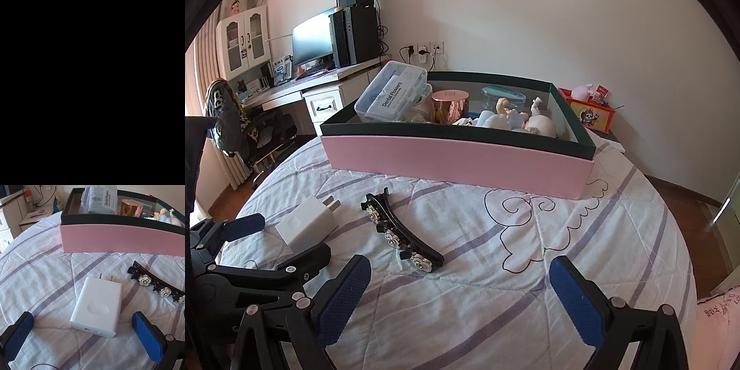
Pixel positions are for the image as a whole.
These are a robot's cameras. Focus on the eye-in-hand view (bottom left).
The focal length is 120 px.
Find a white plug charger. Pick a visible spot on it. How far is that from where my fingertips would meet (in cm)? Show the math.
Where the fingertips would meet: pixel (81, 309), depth ≈ 13.1 cm
White plug charger: pixel (97, 306), depth ≈ 9.6 cm
Forward = object depth − fingertip depth = 9.6 − 13.1 = -3.5 cm
Right of the fingertips ≈ 1.3 cm
Down from the fingertips ≈ -1.2 cm
Total distance = √(forward² + right² + down²) = √((-3.5)² + 1.3² + (-1.2)²) = 3.9 cm
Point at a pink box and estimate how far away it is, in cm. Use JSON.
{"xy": [131, 241], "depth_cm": 15.5}
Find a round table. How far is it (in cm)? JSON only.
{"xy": [45, 275], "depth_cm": 14.2}
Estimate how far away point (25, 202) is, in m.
0.934
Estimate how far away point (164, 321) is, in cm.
9.9
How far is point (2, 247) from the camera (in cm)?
92.0
